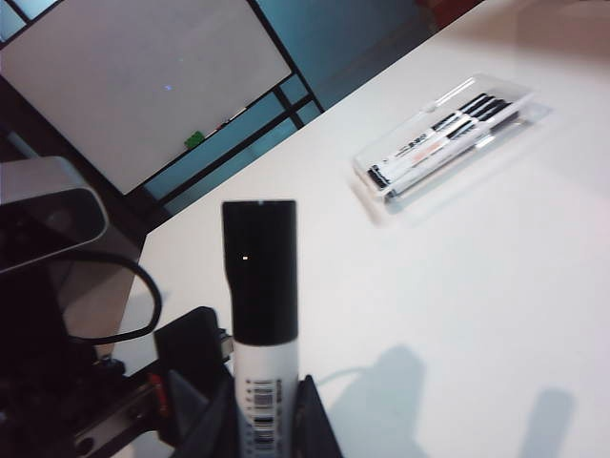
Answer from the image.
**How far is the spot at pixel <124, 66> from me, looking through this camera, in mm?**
It's 2141 mm away.

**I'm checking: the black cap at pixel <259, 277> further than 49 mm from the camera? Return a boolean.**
True

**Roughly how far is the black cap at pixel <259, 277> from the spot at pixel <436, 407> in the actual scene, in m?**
0.206 m

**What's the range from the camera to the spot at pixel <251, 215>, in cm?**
Around 8.8 cm.

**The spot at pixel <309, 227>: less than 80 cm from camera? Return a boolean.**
True

